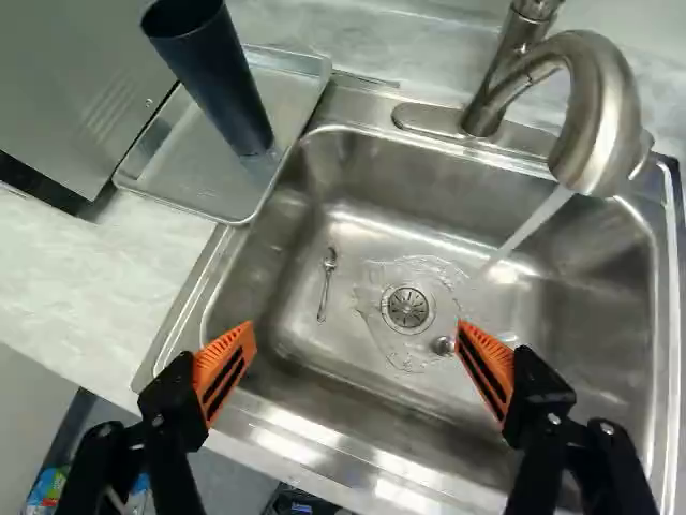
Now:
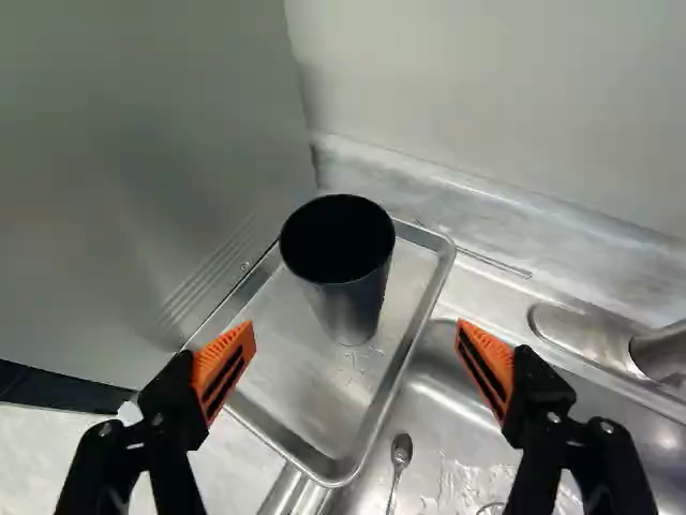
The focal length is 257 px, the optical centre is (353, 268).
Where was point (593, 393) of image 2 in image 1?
[439, 162]
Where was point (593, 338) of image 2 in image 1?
[438, 118]
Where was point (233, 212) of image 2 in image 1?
[118, 41]
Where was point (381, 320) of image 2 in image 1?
[273, 131]
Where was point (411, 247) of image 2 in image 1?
[300, 77]
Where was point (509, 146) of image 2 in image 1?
out of view
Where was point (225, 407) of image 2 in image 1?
[159, 202]
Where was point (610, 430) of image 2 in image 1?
on the gripper
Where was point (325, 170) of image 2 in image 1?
hidden
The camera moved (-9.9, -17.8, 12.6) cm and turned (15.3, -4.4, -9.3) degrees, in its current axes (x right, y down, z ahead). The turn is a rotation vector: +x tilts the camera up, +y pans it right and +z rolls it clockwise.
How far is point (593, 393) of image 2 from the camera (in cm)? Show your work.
Match in image 1: (439, 162)
Lens distortion: small
With the camera's turn undone = (439, 162) rotated by (-15.3, 4.4, 9.3) degrees = (466, 250)
Parallax in y = 250 - 393 = -143 px
Pixels from centre = 250 - 268 = -18 px
Depth = (focal length × move down - pixels from centre × move ahead) / parallax = (257 × (-17.8) - (-18) × 12.6) / (-143) = (-4574.6 - (-226.8)) / (-143) = -4347.8 / (-143) = 30.4 cm
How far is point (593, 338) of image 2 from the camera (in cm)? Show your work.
Match in image 1: (438, 118)
Lens distortion: small
With the camera's turn undone = (438, 118) rotated by (-15.3, 4.4, 9.3) degrees = (467, 211)
Parallax in y = 211 - 338 = -127 px
Pixels from centre = 211 - 268 = -57 px
Depth = (focal length × move down - pixels from centre × move ahead) / parallax = (257 × (-17.8) - (-57) × 12.6) / (-127) = (-4574.6 - (-718.2)) / (-127) = -3856.4 / (-127) = 30.4 cm
